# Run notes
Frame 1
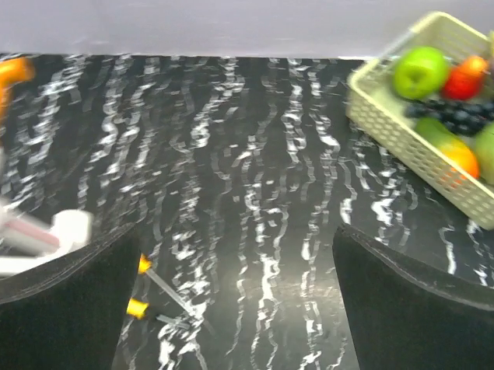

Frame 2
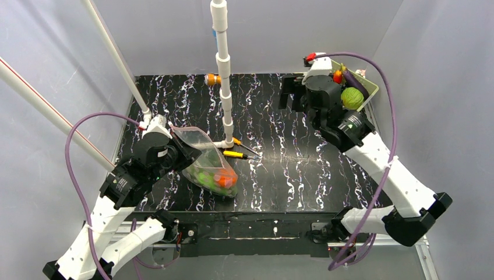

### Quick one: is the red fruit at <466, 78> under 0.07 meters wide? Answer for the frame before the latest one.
yes

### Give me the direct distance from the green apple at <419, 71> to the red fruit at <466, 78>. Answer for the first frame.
0.073 meters

